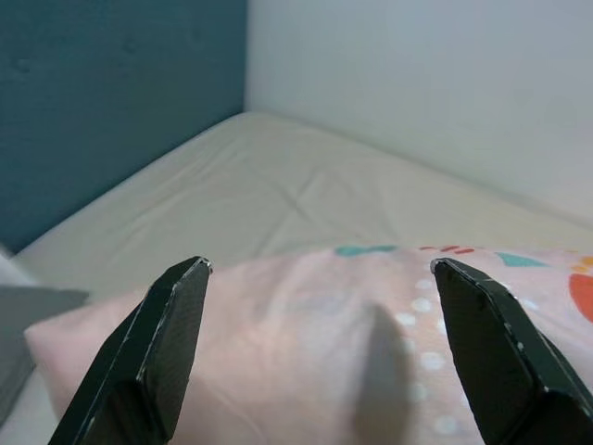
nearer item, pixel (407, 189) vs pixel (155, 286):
Pixel (155, 286).
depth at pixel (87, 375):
67 millimeters.
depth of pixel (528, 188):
904 millimeters.
